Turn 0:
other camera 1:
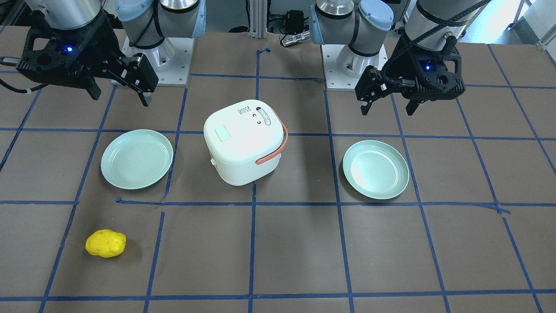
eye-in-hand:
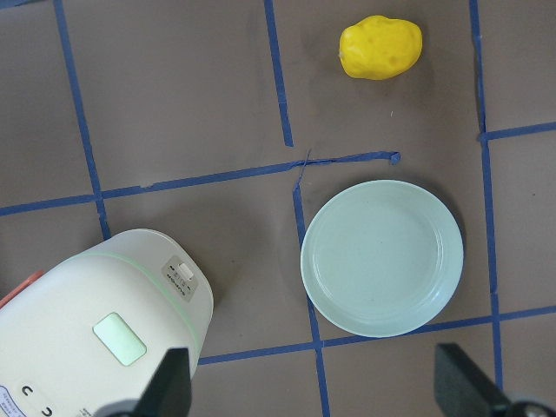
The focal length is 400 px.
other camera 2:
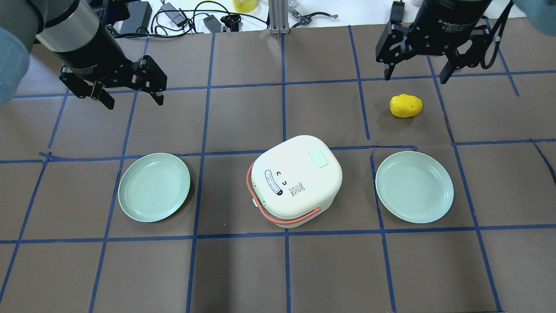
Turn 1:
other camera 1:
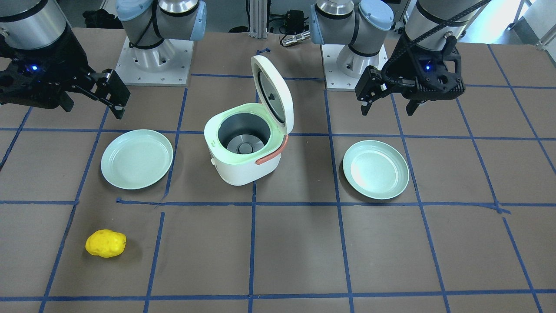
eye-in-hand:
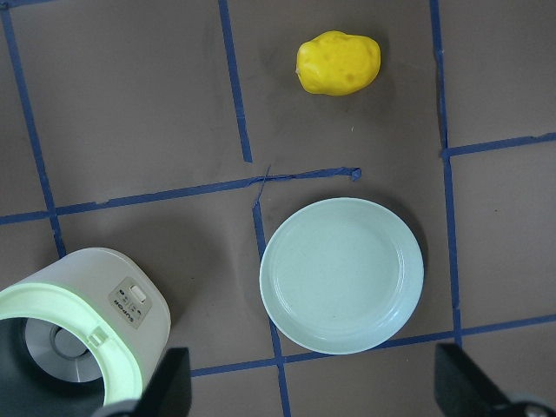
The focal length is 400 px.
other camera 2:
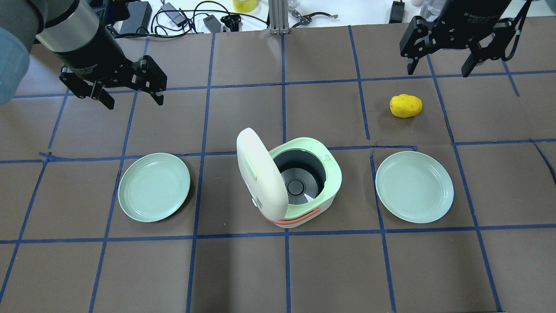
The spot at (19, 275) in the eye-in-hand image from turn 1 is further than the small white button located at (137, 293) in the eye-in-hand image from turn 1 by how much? Around 7.4 cm, I think.
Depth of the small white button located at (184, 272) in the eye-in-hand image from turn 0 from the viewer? The camera is 43.1 cm from the small white button located at (184, 272) in the eye-in-hand image from turn 0.
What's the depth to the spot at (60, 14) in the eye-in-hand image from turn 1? 44.3 cm.
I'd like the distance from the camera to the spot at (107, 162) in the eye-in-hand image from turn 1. 47.5 cm.
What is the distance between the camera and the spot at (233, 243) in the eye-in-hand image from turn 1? The spot at (233, 243) in the eye-in-hand image from turn 1 sits about 49.7 cm away.
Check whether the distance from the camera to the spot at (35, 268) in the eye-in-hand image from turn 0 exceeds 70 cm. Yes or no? No.
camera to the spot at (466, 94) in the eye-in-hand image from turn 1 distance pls Somewhere near 47.2 cm.
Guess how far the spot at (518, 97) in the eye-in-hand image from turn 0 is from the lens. I'd say 48.2 cm.
